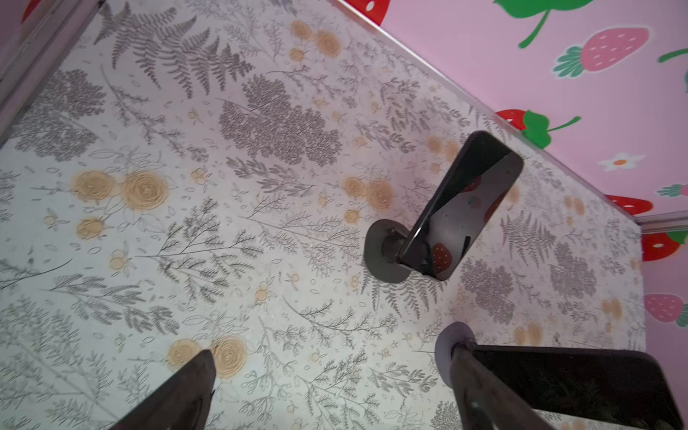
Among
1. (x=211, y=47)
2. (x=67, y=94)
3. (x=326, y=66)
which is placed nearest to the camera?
(x=67, y=94)

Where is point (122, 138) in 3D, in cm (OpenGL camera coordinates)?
(-21.4, 8.0, -24.2)

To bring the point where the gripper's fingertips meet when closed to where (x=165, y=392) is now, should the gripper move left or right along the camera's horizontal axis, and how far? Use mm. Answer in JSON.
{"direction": "left", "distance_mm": 52}

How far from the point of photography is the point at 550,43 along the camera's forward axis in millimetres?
341

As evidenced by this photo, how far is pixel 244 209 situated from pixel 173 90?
14.4cm

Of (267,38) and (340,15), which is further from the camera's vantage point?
(340,15)

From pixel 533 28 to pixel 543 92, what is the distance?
0.403 ft

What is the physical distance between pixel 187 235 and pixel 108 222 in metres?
0.07

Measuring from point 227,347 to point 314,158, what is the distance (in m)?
0.22

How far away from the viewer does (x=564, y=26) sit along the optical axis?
0.32 m

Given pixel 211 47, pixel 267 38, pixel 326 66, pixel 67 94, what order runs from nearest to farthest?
pixel 67 94
pixel 211 47
pixel 267 38
pixel 326 66

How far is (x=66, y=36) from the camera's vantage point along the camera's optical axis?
0.781 ft

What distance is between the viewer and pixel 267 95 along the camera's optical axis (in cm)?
30.2

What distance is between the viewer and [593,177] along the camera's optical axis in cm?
54.5

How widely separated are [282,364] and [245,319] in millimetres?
61

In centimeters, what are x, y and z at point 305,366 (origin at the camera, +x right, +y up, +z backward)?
(-3.4, -15.1, -27.1)

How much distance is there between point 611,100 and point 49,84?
2.455 feet

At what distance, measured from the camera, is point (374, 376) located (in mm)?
296

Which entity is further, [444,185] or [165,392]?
[444,185]

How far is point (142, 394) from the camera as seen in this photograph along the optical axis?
219 mm

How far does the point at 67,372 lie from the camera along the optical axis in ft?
0.67

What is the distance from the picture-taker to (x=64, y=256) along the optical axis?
21.4cm

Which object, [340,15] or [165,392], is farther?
[340,15]

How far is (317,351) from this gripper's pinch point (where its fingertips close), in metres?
0.20

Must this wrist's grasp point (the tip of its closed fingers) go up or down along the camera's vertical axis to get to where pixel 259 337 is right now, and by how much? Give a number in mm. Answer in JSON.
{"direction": "down", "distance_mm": 64}

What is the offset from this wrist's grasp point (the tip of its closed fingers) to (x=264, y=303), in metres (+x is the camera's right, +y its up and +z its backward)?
(-0.078, -0.033, -0.171)

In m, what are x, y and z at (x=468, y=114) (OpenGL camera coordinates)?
(0.236, 0.181, -0.427)
